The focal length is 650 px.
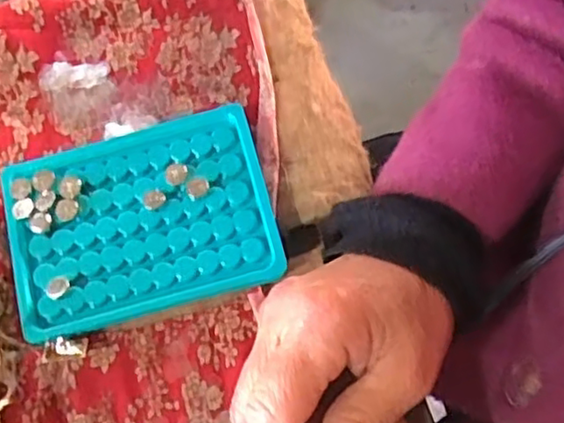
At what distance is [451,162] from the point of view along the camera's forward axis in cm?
31.4

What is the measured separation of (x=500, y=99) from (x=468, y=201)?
0.188 ft

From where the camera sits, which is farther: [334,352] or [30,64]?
[30,64]

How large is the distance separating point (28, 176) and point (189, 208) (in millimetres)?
87

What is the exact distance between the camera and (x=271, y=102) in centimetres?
36.8

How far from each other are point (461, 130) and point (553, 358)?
0.125 m

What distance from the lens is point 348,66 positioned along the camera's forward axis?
45.48 inches

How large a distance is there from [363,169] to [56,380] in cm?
19.6

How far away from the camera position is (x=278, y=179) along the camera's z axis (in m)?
0.356

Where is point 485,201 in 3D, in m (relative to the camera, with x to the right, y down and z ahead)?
(0.096, -0.005, 0.306)

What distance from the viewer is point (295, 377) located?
0.254 metres

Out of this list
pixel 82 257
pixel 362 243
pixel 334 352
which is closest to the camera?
pixel 334 352

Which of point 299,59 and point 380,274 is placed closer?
point 380,274

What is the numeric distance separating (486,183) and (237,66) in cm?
16.1

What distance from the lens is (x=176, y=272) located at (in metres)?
0.330

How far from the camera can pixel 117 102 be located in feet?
1.244

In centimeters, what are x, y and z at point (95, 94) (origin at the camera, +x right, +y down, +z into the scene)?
(-10.8, -6.8, 38.0)

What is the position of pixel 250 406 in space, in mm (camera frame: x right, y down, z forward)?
(-13, 78, 261)

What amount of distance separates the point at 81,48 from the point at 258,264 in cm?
17.5

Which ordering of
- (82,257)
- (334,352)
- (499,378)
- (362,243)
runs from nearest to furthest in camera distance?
(334,352) → (362,243) → (82,257) → (499,378)

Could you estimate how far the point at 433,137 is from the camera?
0.329m

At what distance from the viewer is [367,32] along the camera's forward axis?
1172 mm
